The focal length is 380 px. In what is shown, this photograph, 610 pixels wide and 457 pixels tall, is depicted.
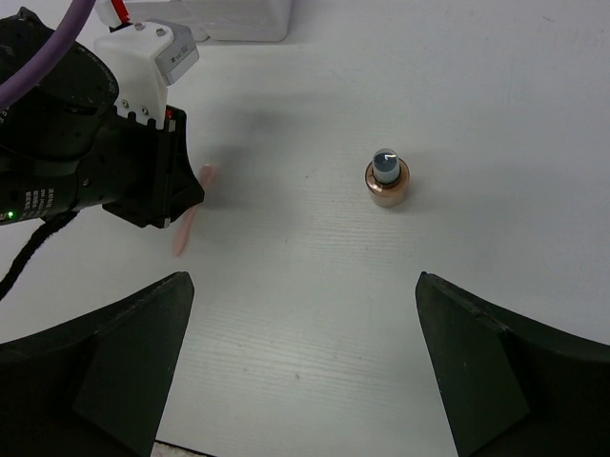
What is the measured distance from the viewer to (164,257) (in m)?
0.408

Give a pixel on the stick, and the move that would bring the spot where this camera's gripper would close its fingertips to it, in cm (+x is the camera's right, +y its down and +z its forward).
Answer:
(183,235), offset (-12.7, -1.1, 25.6)

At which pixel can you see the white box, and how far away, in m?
(218, 21), 0.381 m

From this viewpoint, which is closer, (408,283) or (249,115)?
(408,283)

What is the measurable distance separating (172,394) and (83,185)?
0.818 ft

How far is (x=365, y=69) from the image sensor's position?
0.377m

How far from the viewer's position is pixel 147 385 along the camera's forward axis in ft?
0.355

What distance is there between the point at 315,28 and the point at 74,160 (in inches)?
11.30

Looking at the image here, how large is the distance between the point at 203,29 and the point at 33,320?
1.278 feet

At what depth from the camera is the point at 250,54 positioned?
41.0 cm

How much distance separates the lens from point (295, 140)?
1.266ft

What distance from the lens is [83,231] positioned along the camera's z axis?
0.436 m

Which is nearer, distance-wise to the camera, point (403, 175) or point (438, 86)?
point (403, 175)

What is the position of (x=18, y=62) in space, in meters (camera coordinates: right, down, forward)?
(-0.125, -0.073, 0.164)

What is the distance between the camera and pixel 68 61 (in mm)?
188

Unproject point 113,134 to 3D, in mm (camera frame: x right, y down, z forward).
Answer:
(-132, -65, 262)

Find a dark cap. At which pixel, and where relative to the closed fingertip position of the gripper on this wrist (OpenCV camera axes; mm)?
[387,180], offset (66, -56, 138)

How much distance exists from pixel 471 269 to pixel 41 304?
0.476 meters

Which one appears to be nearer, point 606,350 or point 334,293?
point 606,350

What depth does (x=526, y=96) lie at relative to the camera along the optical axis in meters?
0.338
